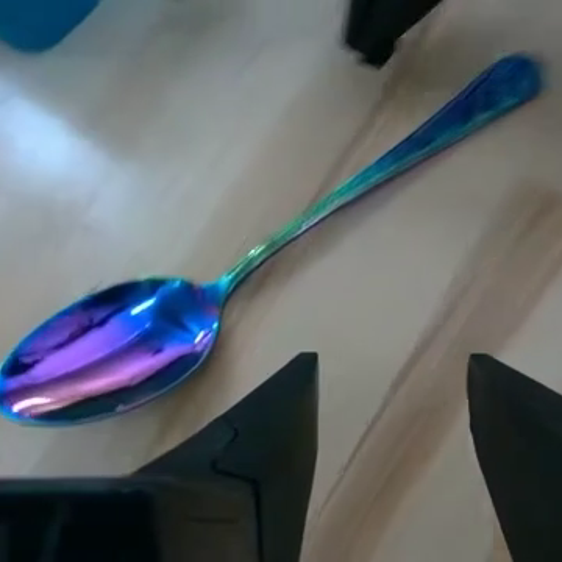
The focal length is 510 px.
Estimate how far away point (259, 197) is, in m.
0.186
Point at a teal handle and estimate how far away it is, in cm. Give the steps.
Position in the image: (505, 86)
Opposite edges: (247, 253), (538, 64)
Apparent size = sqrt((538 - 247)^2 + (253 - 64)^2) = 347 px
Actual size ≈ 12.5 cm
Depth = focal length * actual size / apparent size = 510 * 12.5 / 347 = 18.4 cm
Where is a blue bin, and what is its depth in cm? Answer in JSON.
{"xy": [33, 24], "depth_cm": 21.4}
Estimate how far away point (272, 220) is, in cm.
18.3
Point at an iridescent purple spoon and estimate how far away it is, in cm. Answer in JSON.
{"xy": [116, 350], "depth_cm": 15.5}
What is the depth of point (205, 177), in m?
0.192
